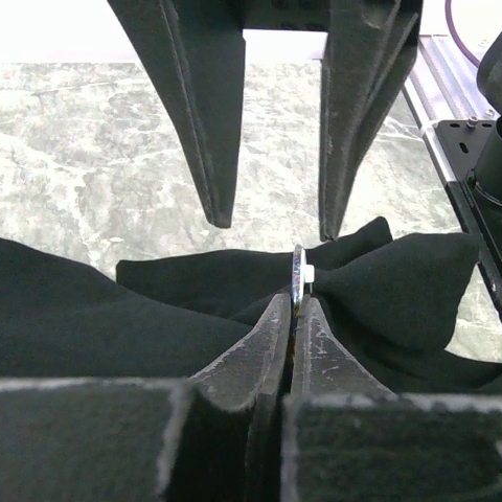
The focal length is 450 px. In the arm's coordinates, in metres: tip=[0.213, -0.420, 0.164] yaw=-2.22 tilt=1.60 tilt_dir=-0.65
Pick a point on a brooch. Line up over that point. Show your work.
Brooch: at (299, 274)
Going straight down, the gripper lands at: (295, 448)
Gap right in the image ≈ 0.000 m
Gap up in the image ≈ 0.010 m
Image right, in the arm's axes = (cos(yaw), sin(yaw)) = (cos(-2.22), sin(-2.22)) = (-0.605, -0.797)
Image up, in the arm's axes = (-sin(yaw), cos(yaw)) = (0.797, -0.605)
Move = gap right × image right + gap up × image up = 0.000 × (-0.605, -0.797) + 0.010 × (0.797, -0.605) = (0.008, -0.006) m
Goal = tip + move = (0.213, -0.420) + (0.008, -0.006) = (0.221, -0.426) m
Distance to move = √(0.008² + (-0.006)²) = 0.010 m
Already lined up (within 0.02 m)? 0.010 < 0.02, so yes
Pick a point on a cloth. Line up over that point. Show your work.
Cloth: at (400, 276)
Going straight down, the gripper lands at: (295, 448)
Gap right in the image ≈ 0.061 m
Gap up in the image ≈ 0.092 m
Image right, in the arm's axes = (cos(yaw), sin(yaw)) = (cos(-2.22), sin(-2.22)) = (-0.605, -0.797)
Image up, in the arm's axes = (-sin(yaw), cos(yaw)) = (0.797, -0.605)
Move = gap right × image right + gap up × image up = 0.061 × (-0.605, -0.797) + 0.092 × (0.797, -0.605) = (0.036, -0.104) m
Goal = tip + move = (0.213, -0.420) + (0.036, -0.104) = (0.249, -0.524) m
Distance to move = √(0.036² + (-0.104)²) = 0.110 m
Already lined up (within 0.02 m)? 0.110 ≥ 0.02, so no
